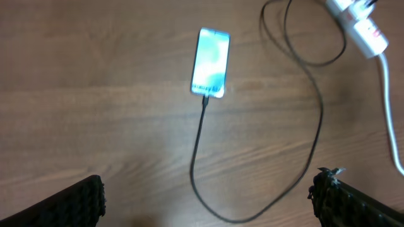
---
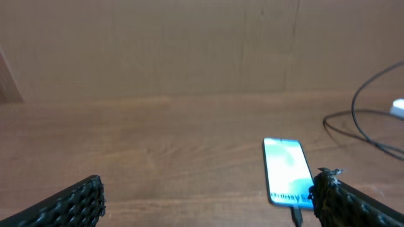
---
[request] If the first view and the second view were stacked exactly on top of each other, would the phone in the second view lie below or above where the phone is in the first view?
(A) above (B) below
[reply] B
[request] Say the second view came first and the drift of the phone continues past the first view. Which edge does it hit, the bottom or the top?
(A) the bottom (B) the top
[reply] B
